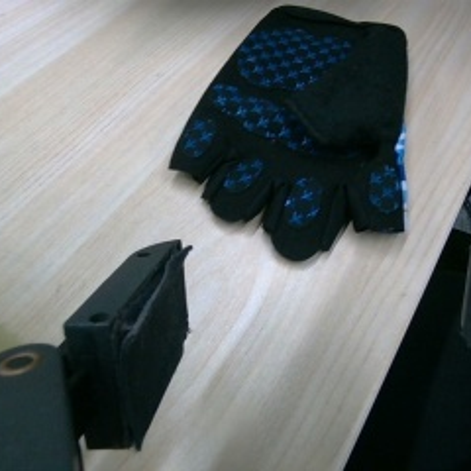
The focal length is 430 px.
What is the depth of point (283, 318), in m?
0.139
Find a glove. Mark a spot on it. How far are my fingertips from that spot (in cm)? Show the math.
Where the fingertips would meet: pixel (328, 263), depth ≈ 11.4 cm
Glove: pixel (291, 142), depth ≈ 17.0 cm
Ahead = object depth - fingertip depth = 17.0 - 11.4 = 5.6 cm
Right of the fingertips ≈ -1.0 cm
Down from the fingertips ≈ -4.5 cm
Straight-line distance = √(ahead² + right² + down²) = √(5.6² + (-1.0)² + (-4.5)²) = 7.3 cm
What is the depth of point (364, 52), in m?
0.191
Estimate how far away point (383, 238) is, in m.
0.158
